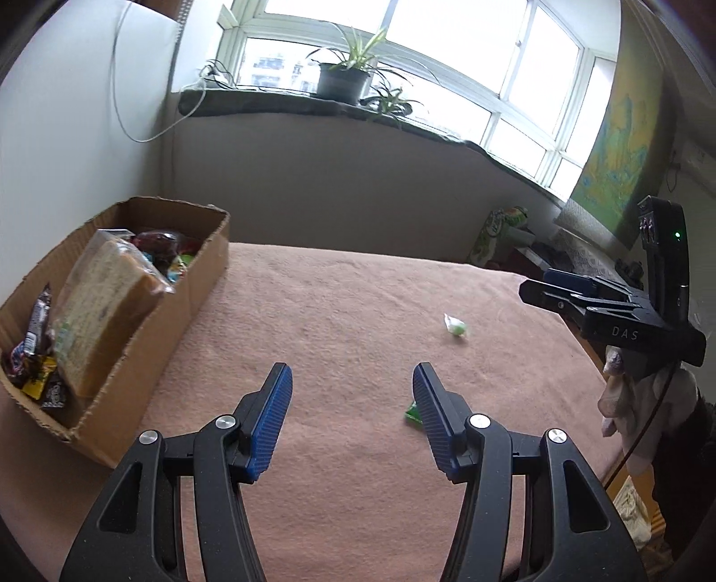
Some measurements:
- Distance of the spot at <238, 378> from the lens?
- Maybe 7.7in.
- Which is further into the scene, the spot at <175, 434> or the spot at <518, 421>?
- The spot at <518, 421> is the more distant one.
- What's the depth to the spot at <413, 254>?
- It's roughly 38.3in from the lens.
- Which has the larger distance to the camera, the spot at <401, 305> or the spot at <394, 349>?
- I think the spot at <401, 305>.
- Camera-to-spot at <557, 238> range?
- 41.8in.
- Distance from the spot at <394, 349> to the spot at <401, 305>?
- Estimated: 2.8in.
